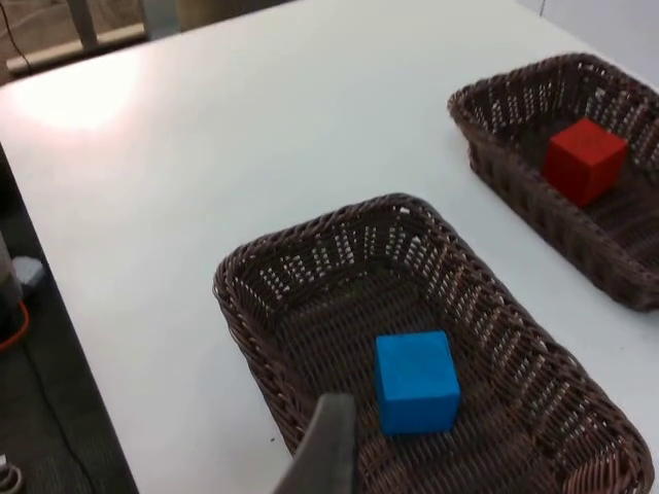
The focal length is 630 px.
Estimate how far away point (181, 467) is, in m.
0.436
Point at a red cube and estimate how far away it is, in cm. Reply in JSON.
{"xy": [587, 156], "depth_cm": 54.9}
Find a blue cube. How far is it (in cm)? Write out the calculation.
Location: (417, 386)
Opposite edges: (413, 333), (421, 432)
Span in the image = sqrt((421 - 413)^2 + (432 - 333)^2) = 99 px
Real span: about 6.9 cm
Depth = focal length * real span / span in the image = 630 * 6.9 / 99 = 43.9 cm
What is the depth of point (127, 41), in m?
2.359
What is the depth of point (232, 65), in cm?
78.3
